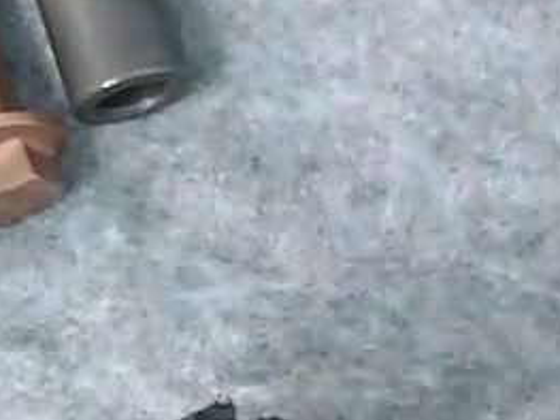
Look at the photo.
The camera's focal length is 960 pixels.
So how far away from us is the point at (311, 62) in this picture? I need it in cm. I'd estimate 15.0 cm.
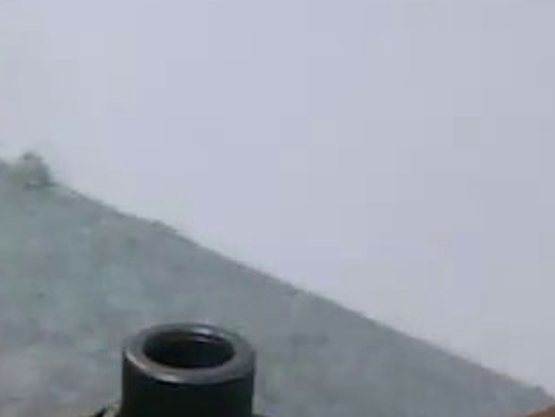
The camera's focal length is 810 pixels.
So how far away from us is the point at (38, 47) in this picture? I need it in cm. I'd estimate 43.1 cm.
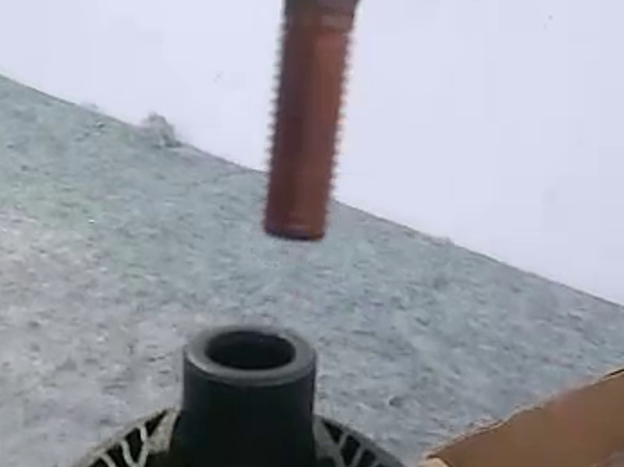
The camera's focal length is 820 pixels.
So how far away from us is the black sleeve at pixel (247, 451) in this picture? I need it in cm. I'd estimate 11.0 cm.
